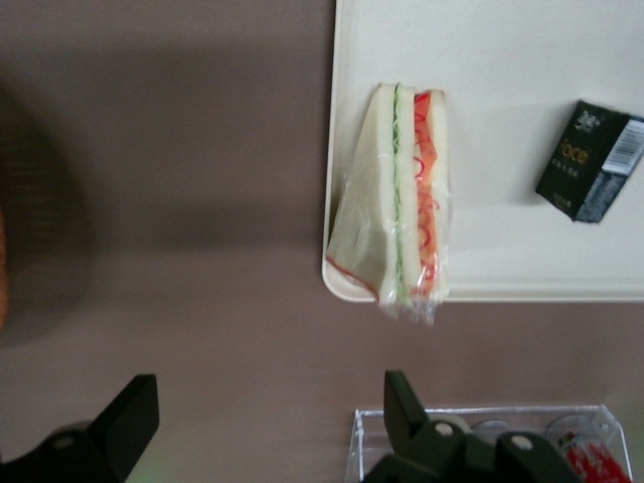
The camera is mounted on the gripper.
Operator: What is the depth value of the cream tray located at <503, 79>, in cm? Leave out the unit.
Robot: 27.5
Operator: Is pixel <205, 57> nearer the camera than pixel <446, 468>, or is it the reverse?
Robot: pixel <446, 468>
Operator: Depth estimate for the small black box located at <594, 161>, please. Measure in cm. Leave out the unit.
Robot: 26.0
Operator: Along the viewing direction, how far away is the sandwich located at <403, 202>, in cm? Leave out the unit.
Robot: 24.6
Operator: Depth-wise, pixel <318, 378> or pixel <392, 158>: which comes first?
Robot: pixel <392, 158>
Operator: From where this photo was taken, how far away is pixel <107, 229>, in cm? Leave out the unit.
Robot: 31.8
